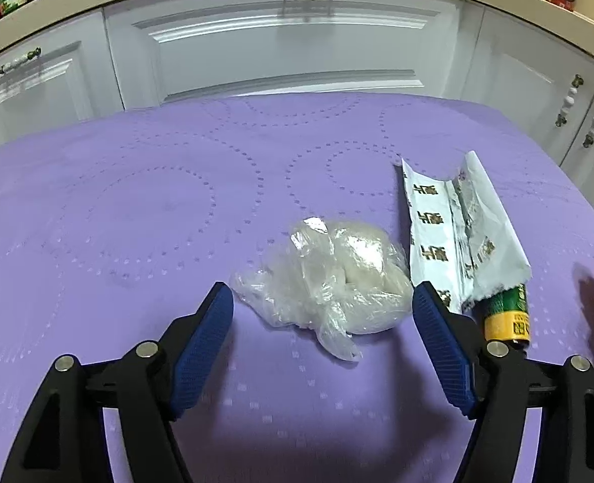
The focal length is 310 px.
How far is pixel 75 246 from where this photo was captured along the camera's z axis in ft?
0.56

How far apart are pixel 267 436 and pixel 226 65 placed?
1.972ft

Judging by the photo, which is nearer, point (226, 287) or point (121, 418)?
point (121, 418)

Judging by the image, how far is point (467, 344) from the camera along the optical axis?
7.6 cm

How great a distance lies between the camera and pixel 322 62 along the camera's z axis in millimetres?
573

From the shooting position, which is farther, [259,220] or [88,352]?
[259,220]

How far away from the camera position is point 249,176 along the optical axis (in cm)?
21.1

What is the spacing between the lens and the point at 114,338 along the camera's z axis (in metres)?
0.14

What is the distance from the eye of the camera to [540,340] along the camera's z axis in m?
0.13

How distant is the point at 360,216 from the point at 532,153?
0.22 m

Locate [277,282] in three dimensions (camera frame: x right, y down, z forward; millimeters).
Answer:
(-9, 18, 137)

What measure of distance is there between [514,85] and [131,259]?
752 millimetres

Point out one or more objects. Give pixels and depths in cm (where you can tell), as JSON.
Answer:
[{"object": "crumpled clear plastic bag", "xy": [337, 281]}, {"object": "purple table", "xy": [121, 205], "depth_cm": 19.3}, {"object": "white printed wrapper", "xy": [457, 225], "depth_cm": 17.1}]

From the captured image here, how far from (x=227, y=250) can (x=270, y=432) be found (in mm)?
99

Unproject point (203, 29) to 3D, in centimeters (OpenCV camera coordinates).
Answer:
(-18.3, -38.1, 45.6)

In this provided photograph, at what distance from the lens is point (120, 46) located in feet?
1.38

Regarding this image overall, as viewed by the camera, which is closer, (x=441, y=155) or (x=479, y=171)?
(x=479, y=171)

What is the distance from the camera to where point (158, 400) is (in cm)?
6.5
